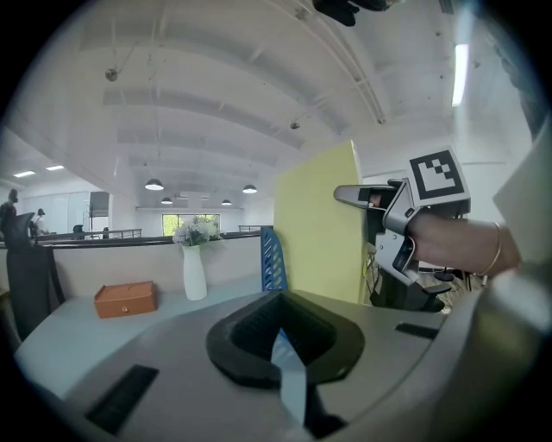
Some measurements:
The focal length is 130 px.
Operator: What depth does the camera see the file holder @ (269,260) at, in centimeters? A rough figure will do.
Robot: 34
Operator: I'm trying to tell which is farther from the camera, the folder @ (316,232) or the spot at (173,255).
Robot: spot at (173,255)
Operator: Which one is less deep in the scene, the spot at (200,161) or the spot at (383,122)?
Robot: spot at (383,122)
